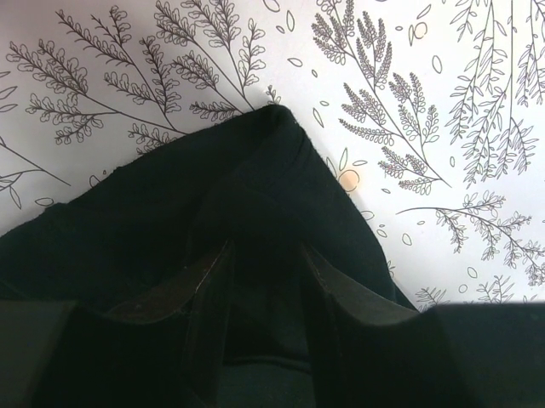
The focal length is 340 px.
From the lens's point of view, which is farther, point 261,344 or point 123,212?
point 261,344

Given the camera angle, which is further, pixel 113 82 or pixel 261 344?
pixel 261 344

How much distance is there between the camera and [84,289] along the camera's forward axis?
0.444ft

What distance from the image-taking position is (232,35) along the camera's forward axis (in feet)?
0.40

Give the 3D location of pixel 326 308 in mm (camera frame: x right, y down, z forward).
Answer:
(15, 24, 80)

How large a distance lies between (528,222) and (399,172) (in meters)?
0.10

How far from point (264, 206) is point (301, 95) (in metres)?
0.05

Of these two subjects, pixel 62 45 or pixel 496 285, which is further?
pixel 496 285

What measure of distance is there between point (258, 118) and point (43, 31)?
0.08 m

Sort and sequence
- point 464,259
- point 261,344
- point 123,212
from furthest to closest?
point 464,259 > point 261,344 > point 123,212

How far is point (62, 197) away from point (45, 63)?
0.160ft

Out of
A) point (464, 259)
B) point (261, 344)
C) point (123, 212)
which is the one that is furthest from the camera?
point (464, 259)

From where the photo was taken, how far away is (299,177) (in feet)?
0.46

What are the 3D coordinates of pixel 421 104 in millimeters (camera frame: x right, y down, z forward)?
(69, -45, 146)

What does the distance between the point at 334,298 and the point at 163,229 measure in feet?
0.27

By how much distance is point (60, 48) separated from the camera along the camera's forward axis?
0.11m

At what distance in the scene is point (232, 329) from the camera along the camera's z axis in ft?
0.52

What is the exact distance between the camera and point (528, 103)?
6.21 inches

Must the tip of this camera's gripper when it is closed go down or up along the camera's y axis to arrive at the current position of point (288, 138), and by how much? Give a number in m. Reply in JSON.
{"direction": "up", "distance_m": 0.045}

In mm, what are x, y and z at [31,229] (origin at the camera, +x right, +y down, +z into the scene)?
(-89, 8, 125)

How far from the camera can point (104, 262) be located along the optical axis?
0.14 metres

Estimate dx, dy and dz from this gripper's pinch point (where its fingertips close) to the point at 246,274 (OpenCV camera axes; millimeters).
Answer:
(-7, 13, 4)

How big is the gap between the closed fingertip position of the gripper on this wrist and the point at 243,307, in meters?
0.03

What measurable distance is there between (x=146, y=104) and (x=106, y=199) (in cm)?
4.0

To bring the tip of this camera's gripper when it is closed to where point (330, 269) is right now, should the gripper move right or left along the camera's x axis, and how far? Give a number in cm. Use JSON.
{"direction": "right", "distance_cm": 2.2}

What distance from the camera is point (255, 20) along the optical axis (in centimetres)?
12.0

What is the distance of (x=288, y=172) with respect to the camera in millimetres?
138
